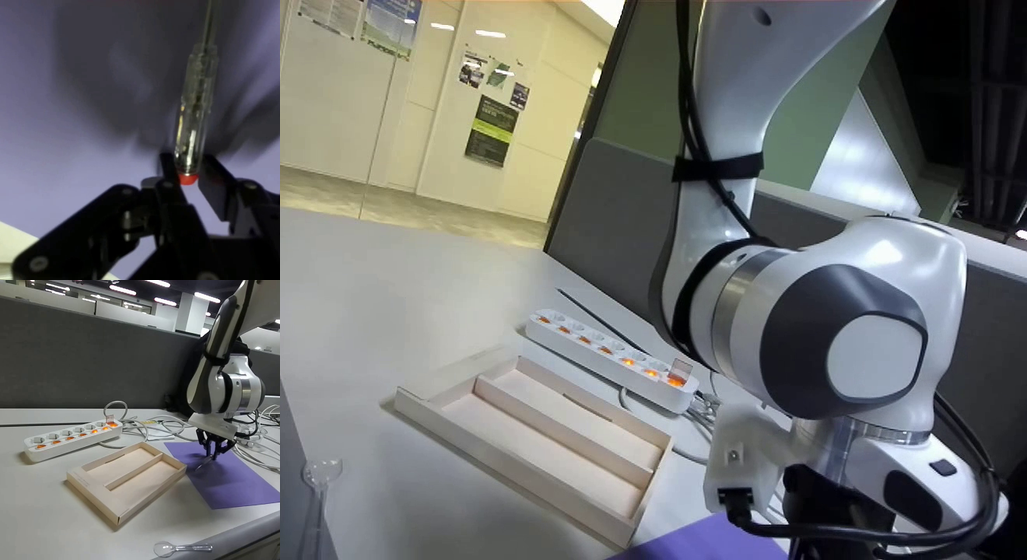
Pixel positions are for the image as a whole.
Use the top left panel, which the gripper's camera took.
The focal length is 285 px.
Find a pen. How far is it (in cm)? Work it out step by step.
Location: (193, 128)
Edge pixels: (183, 89), (212, 94)
Size in pixels = sqrt((212 - 183)^2 + (94 - 89)^2) = 29 px
Physical size ≈ 1.5 cm
Distance from the camera = focal length * physical size / size in pixels = 285 * 1.5 / 29 = 14.7 cm
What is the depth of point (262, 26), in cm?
13.4
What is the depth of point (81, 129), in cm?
16.6
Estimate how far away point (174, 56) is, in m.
0.142
